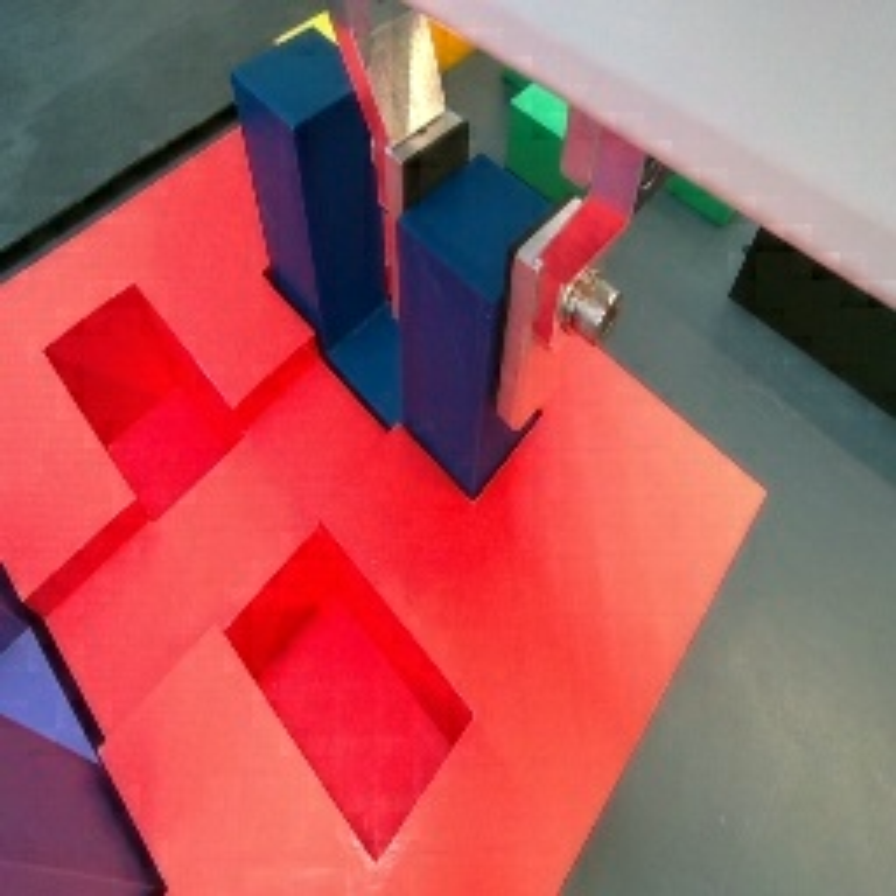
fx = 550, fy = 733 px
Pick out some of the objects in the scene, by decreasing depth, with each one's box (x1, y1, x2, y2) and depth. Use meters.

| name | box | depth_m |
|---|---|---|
| yellow block | [430, 21, 472, 70] | 0.354 |
| green block | [665, 175, 735, 228] | 0.303 |
| green block | [508, 84, 581, 203] | 0.292 |
| red block with holes | [0, 136, 763, 896] | 0.184 |

